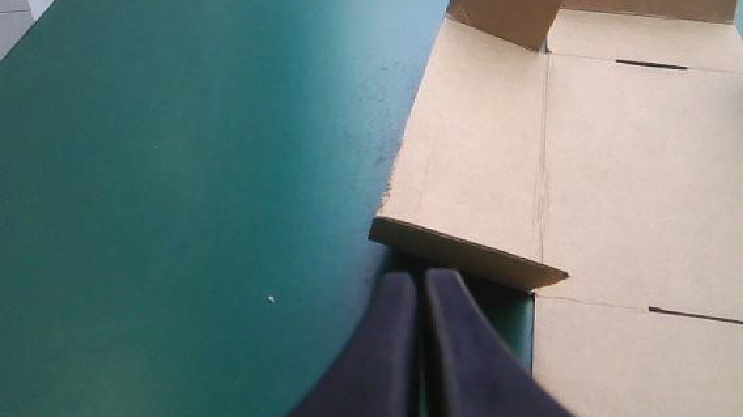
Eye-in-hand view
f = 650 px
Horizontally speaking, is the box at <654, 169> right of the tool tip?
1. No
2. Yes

2

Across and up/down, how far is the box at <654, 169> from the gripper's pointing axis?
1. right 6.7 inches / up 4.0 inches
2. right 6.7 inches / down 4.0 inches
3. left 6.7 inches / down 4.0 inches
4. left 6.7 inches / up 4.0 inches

2

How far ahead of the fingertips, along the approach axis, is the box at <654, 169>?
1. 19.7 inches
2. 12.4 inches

2

